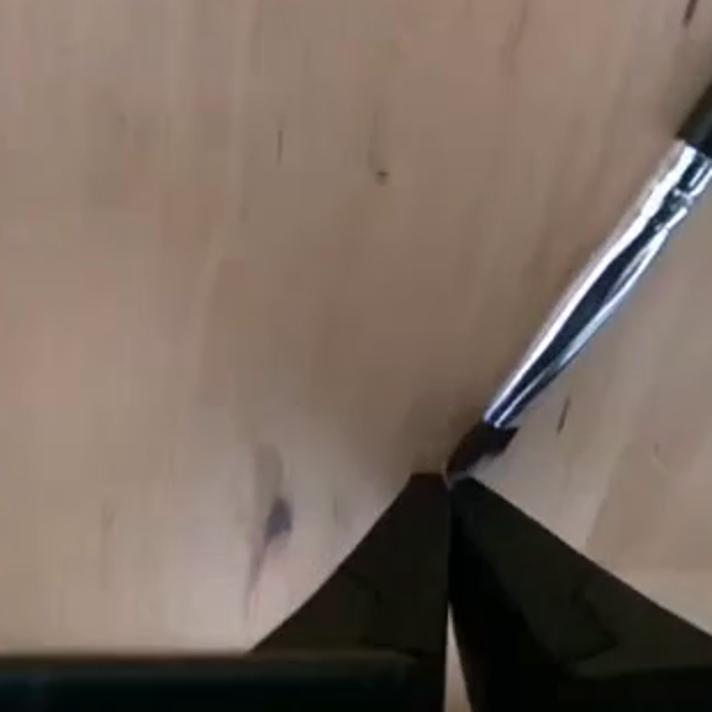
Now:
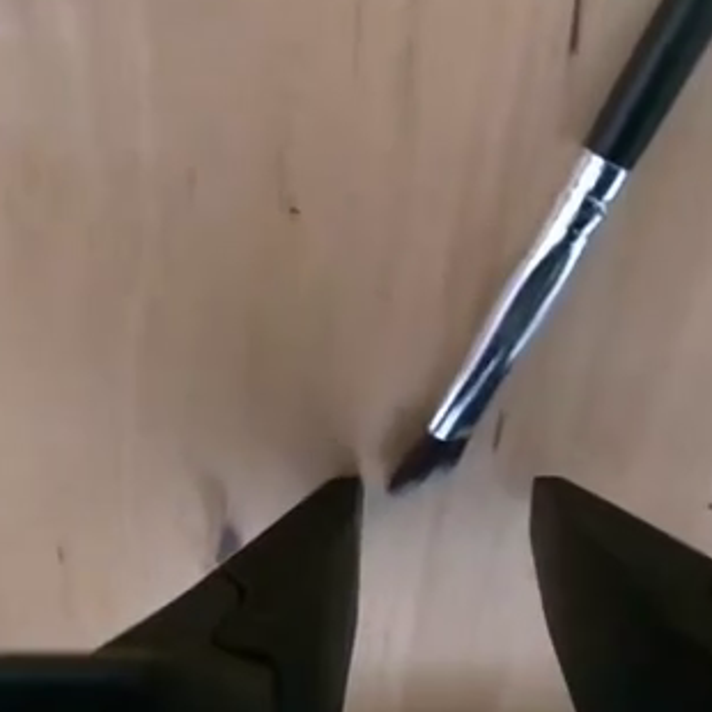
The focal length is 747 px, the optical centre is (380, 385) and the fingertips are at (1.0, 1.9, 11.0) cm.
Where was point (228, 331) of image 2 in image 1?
[294, 298]
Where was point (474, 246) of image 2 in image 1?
[564, 224]
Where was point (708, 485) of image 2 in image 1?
out of view
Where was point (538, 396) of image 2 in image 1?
[607, 381]
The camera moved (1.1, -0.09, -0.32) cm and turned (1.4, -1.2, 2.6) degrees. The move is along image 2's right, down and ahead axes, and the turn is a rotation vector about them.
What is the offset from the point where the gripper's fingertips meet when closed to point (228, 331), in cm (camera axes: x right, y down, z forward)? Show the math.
Match in image 1: (294, 298)
Lens distortion: small
With the camera's turn undone = (294, 298) rotated by (-1.4, 1.2, -2.6) degrees = (307, 320)
Disparity in x = 307 - 228 = 79 px
Pixels from centre = 307 - 380 = -73 px
Depth = (focal length · move right - pixels from centre · move ahead) / disparity = (747 · 1.1 - (-73) · (-0.32)) / 79 = (821.7 - 23.36) / 79 = 798.34 / 79 = 10.1 cm
Right of the camera = (x - centre x) · depth / focal length = (228 - 380) · 10.1 / 747 = -2.1 cm
Down from the camera = (y - centre y) · depth / focal length = (331 - 385) · 10.1 / 747 = -0.7 cm
Offset = (right, down, depth) - fingertips = (-2.1, -0.7, 10.1) - (1.0, 1.9, 11.0) = (-3.1, -2.6, -0.9) cm
Is that point where the fingertips would close? no
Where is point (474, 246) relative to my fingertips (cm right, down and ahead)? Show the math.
Match in image 1: (564, 224)
Lens distortion: small
With the camera's turn undone = (564, 224) rotated by (-1.4, 1.2, -2.6) degrees = (573, 234)
Disparity in x = 573 - 474 = 99 px
Pixels from centre = 573 - 380 = 193 px
Depth = (focal length · move right - pixels from centre · move ahead) / disparity = (747 · 1.1 - 193 · (-0.32)) / 99 = (821.7 - (-61.76)) / 99 = 883.46 / 99 = 8.9 cm
Right of the camera = (x - centre x) · depth / focal length = (474 - 380) · 8.9 / 747 = 1.1 cm
Down from the camera = (y - centre y) · depth / focal length = (246 - 385) · 8.9 / 747 = -1.7 cm
Offset = (right, down, depth) - fingertips = (1.1, -1.7, 8.9) - (1.0, 1.9, 11.0) = (0.1, -3.6, -2.1) cm
Is that point where the fingertips would close? no
